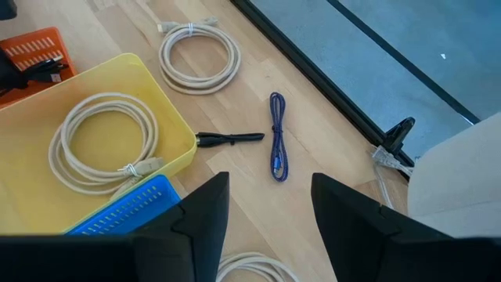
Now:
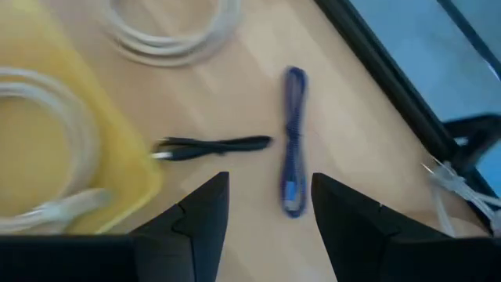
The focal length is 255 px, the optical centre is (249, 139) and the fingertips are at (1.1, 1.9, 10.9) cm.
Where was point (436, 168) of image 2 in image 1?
[375, 151]
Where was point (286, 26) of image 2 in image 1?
[270, 72]
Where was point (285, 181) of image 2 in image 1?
[273, 158]
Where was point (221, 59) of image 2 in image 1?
[232, 90]
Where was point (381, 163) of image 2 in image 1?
[338, 150]
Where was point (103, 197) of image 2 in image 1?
[161, 162]
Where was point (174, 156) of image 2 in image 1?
[204, 143]
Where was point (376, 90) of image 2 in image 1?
[331, 108]
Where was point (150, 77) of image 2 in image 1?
[189, 101]
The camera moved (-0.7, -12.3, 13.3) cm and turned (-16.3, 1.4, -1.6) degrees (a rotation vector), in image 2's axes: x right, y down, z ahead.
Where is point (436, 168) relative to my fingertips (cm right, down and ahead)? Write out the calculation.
Same point in image 1: (375, 151)
Lens distortion: small
With the camera's turn undone = (375, 151) rotated by (16.3, -1.4, 1.6) degrees = (371, 81)
Shift in y = 81 - 168 = -87 px
Pixels from centre = 81 - 139 = -58 px
Depth = (focal length * move down - pixels from centre * move ahead) / shift = (255 * (-12.3) - (-58) * 13.3) / (-87) = (-3136.5 - (-771.4)) / (-87) = -2365.1 / (-87) = 27.2 cm
Right of the camera: about 20.2 cm
Down from the camera: about 3.2 cm
From the fingertips = (right, down, depth) - fingertips = (20.2, 3.2, 27.2) - (1.1, 1.9, 10.9) = (19.1, 1.3, 16.3) cm
Is that point where the fingertips would close? no
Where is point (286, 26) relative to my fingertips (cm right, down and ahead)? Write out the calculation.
Same point in image 1: (270, 72)
Lens distortion: small
With the camera's turn undone = (270, 72) rotated by (16.3, -1.4, 1.6) degrees = (269, -13)
Shift in y = -13 - 26 = -39 px
Pixels from centre = -13 - 139 = -152 px
Depth = (focal length * move down - pixels from centre * move ahead) / shift = (255 * (-12.3) - (-152) * 13.3) / (-39) = (-3136.5 - (-2021.6)) / (-39) = -1114.9 / (-39) = 28.6 cm
Right of the camera = (x - centre x) * depth / focal length = (286 - 249) * 28.6 / 255 = 4.1 cm
Down from the camera = (y - centre y) * depth / focal length = (26 - 139) * 28.6 / 255 = -12.7 cm
From the fingertips = (right, down, depth) - fingertips = (4.1, -12.7, 28.6) - (1.1, 1.9, 10.9) = (3.0, -14.6, 17.7) cm
Is that point where the fingertips would close? no
